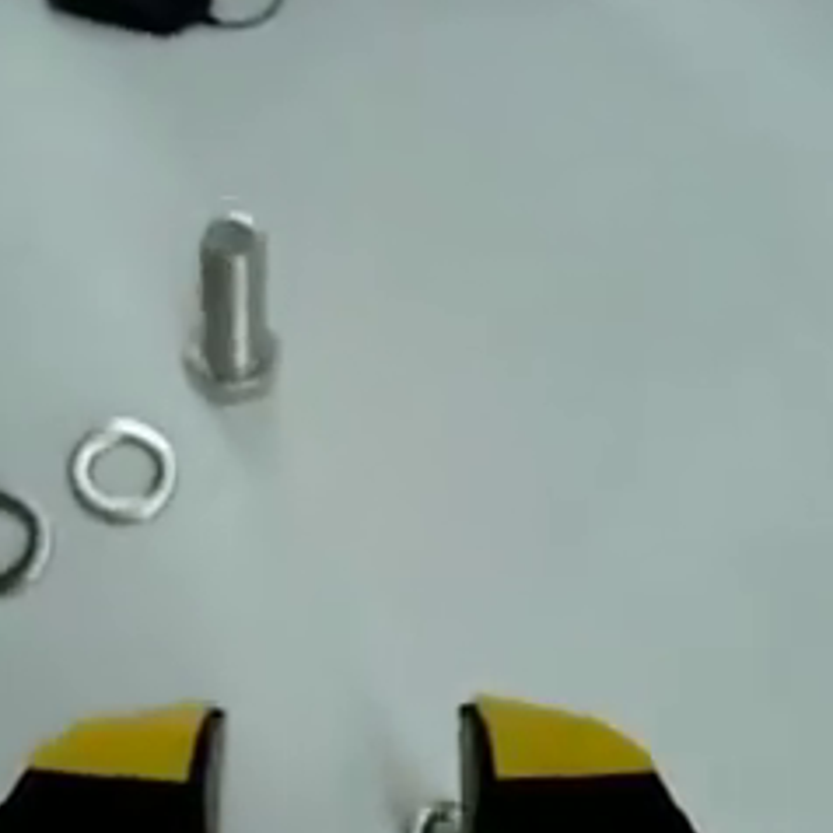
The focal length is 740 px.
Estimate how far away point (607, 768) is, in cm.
8.1
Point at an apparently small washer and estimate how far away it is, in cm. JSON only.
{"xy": [127, 435], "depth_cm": 24.4}
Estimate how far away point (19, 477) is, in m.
0.232
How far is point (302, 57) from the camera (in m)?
0.374
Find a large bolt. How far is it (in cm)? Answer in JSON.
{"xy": [236, 348], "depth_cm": 23.7}
